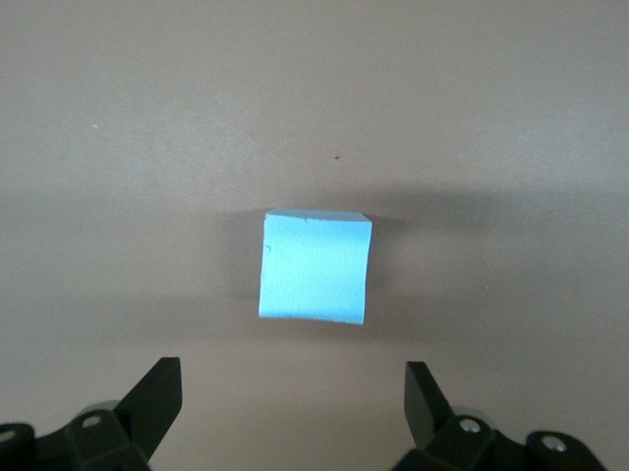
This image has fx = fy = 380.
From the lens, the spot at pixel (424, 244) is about 0.27 m away.
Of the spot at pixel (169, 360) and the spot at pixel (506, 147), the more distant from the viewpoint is the spot at pixel (506, 147).
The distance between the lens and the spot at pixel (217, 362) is 0.28 m.
